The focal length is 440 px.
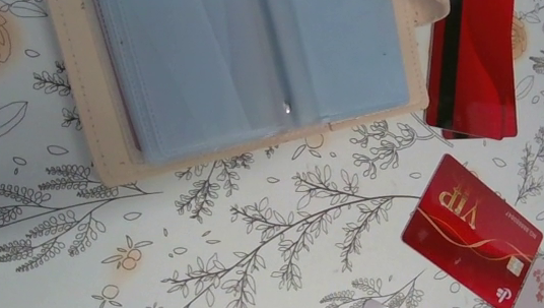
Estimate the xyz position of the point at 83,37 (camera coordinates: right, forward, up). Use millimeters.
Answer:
(-70, 172, 43)

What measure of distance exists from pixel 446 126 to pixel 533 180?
0.070 m

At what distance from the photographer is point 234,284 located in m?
0.189

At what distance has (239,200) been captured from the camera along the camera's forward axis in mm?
192

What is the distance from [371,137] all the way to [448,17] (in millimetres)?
81

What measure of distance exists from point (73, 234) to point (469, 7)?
225 mm

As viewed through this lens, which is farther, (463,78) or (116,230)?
(463,78)

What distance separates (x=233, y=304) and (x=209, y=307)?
0.011 metres

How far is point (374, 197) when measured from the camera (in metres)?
0.213

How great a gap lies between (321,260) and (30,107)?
135 millimetres

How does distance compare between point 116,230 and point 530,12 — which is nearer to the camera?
point 116,230

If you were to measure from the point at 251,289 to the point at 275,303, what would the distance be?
13 mm

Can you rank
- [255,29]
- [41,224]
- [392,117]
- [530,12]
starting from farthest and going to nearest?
[530,12] → [392,117] → [255,29] → [41,224]

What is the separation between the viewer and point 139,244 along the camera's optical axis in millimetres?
179

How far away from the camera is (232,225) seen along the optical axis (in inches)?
7.51

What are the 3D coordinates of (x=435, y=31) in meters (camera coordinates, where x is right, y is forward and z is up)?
(0.087, 0.231, 0.065)

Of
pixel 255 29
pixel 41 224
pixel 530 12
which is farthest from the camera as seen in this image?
pixel 530 12

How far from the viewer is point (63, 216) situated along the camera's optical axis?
0.172 meters

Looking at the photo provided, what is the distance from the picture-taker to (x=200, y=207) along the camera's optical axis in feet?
0.615

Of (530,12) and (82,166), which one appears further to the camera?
(530,12)

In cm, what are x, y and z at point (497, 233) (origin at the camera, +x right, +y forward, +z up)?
(12.6, 23.4, -4.4)

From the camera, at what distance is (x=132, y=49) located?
0.569ft

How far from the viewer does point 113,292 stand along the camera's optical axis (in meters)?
0.174
